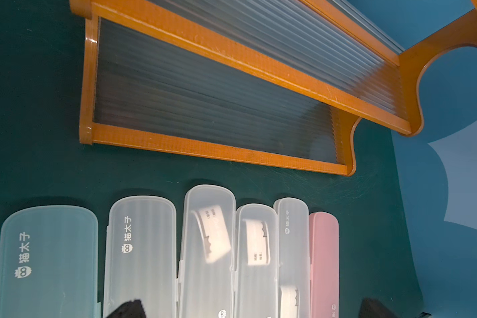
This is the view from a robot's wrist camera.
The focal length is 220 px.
[request] how far is the case at pixel (x=324, y=225) off the gripper centerline, left or right, in m? Format: JSON Positive means right.
[reply] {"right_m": 0.138}
[request] what's the forward distance to the case at pixel (x=324, y=225) from the fingertips along the approach axis
(Unit: m) Format: JSON
[reply] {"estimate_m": 0.281}
